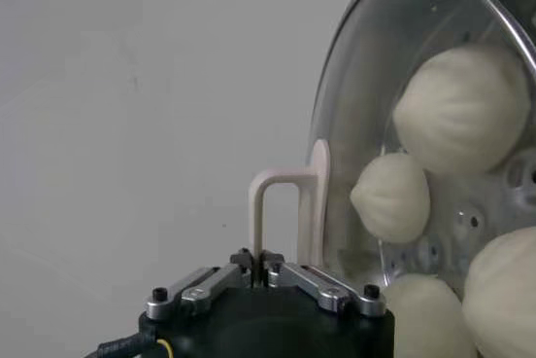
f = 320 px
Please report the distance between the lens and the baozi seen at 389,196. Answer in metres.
0.252m.

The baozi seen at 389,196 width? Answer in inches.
About 2.2in across.

